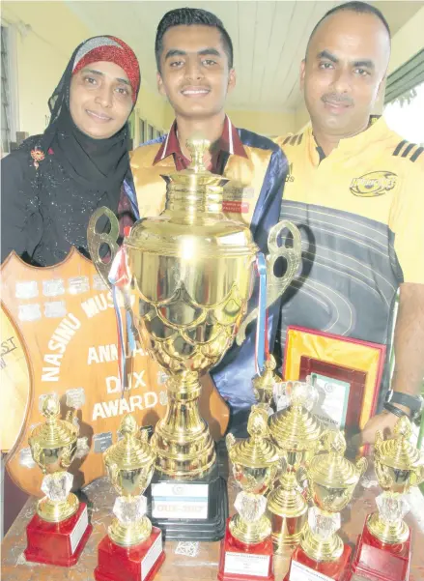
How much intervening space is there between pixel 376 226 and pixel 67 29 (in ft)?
3.41

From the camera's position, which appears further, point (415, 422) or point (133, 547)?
point (415, 422)

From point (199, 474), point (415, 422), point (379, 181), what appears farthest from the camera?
point (415, 422)

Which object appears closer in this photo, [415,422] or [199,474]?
[199,474]

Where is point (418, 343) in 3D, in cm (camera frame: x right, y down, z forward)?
(54, 14, 105)

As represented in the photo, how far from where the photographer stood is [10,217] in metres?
1.01

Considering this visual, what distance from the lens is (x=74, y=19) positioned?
117 cm

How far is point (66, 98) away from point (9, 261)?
484mm

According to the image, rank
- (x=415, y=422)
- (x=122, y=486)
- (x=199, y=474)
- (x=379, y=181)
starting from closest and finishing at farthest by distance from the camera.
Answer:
(x=122, y=486)
(x=199, y=474)
(x=379, y=181)
(x=415, y=422)

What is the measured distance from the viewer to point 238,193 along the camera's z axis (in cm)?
108

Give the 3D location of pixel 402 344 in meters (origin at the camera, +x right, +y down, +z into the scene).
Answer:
(0.50, 0.14, 1.06)

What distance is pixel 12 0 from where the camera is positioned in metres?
1.19

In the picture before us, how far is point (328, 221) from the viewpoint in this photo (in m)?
1.04

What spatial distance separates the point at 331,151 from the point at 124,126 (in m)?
0.55

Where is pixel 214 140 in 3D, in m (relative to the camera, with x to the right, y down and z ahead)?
(0.01, -0.40, 1.09)

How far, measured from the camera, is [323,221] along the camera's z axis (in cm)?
105

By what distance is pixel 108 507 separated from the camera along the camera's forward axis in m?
0.83

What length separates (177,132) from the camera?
1.11 metres

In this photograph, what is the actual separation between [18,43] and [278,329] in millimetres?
1137

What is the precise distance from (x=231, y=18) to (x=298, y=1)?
19cm

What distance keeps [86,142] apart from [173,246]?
1.80 feet

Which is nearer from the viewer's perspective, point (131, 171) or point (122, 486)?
point (122, 486)

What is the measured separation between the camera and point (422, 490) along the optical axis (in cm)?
133
